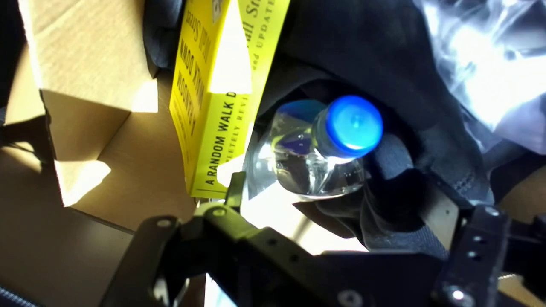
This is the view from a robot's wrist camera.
In reality, the round blue cap at column 353, row 116 is 2.7 cm wide.
The estimated distance from the cardboard box at column 112, row 132 to the round blue cap at column 353, row 116 is 26.0 cm.
Relative to the camera, the round blue cap at column 353, row 116 sits at a depth of 14.8 cm.
